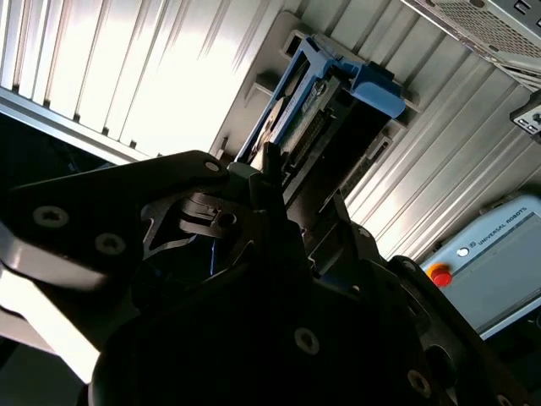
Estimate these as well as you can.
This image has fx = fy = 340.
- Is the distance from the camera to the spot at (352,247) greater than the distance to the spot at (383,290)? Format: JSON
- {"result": true}
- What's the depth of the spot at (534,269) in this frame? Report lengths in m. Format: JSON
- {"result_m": 0.538}
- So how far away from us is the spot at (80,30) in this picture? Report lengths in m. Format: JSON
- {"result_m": 0.393}
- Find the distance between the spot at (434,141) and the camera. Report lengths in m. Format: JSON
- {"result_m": 0.458}
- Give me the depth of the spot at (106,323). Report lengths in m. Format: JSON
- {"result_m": 0.066}
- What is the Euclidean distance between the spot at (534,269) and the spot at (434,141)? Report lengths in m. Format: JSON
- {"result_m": 0.291}
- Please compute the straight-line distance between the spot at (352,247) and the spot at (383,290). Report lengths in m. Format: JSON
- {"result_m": 0.028}
